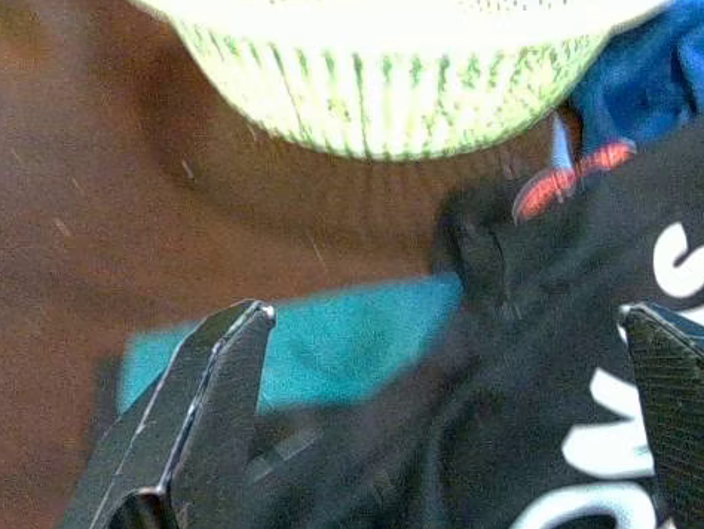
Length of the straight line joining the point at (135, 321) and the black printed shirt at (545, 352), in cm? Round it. Just about 16 cm.
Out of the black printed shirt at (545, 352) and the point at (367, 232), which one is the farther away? It's the point at (367, 232).
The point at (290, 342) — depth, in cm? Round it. 20 cm from the camera.
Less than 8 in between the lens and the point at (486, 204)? No
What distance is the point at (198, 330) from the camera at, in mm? That's 94 mm.
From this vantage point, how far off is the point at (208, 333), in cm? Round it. Depth: 9 cm.
